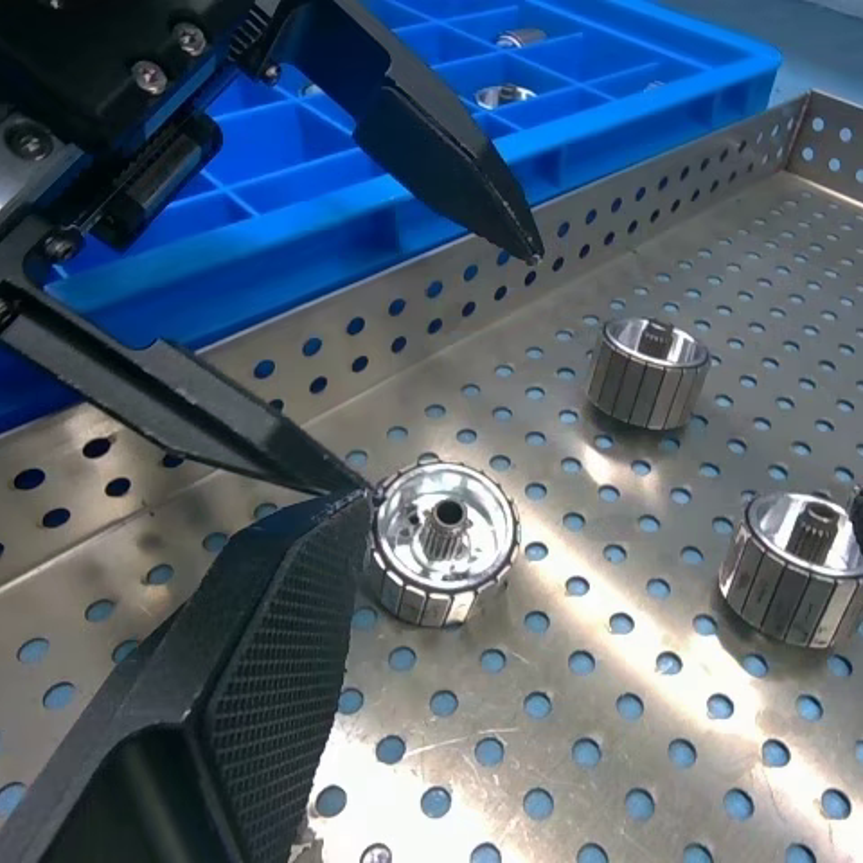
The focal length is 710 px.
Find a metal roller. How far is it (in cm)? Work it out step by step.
Position in the image: (649, 367)
Edges: (595, 355), (699, 391)
Size in pixels = √((699 - 595)² + (391 - 355)²) = 110 px
True size ≈ 3.6 cm
Depth = focal length · true size / size in pixels = 710 · 3.6 / 110 = 23.2 cm
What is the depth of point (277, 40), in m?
0.151
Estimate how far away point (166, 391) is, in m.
0.135
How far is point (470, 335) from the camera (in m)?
0.270
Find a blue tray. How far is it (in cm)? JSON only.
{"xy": [258, 238], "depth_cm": 20.0}
